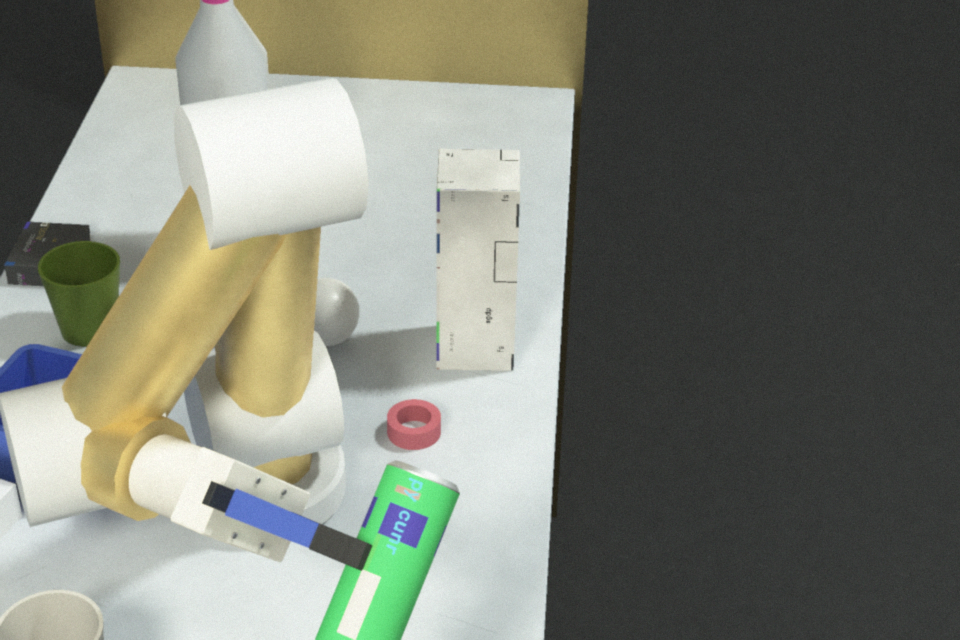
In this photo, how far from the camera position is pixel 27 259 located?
5.514ft

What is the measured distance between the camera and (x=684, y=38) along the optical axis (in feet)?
12.21

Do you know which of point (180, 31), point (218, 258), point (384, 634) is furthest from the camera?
point (180, 31)

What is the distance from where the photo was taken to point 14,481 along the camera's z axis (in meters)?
1.42

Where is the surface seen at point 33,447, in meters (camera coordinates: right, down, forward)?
(-0.321, 0.092, 1.190)

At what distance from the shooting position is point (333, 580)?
1.36 metres

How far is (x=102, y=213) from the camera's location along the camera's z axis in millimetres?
1797

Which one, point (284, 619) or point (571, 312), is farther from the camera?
point (571, 312)

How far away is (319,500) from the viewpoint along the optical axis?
1394mm

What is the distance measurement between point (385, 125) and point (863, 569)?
99.3 cm

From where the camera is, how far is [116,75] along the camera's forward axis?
2.04m

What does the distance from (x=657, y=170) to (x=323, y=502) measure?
6.498 ft

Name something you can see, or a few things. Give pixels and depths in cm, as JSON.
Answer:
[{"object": "box", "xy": [476, 258], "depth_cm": 151.0}, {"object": "cup", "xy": [75, 299], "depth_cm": 156.2}]

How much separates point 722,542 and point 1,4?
225.9cm

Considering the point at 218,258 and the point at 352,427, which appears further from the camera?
the point at 352,427

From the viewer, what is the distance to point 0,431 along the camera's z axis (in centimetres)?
138.6

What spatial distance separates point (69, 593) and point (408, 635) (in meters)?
0.28

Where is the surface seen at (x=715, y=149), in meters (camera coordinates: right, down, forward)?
(0.475, -0.344, 3.334)
